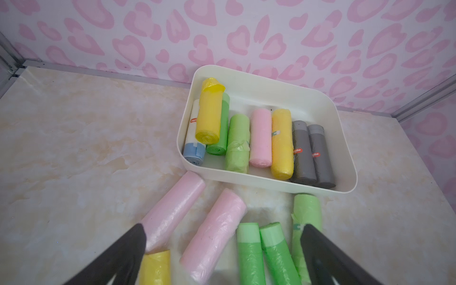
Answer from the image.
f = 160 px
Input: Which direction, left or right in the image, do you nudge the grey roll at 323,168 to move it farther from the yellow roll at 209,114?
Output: Right
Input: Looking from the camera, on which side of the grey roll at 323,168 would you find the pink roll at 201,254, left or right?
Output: Left
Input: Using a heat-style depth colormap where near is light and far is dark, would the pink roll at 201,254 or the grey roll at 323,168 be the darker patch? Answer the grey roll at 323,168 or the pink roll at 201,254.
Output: The grey roll
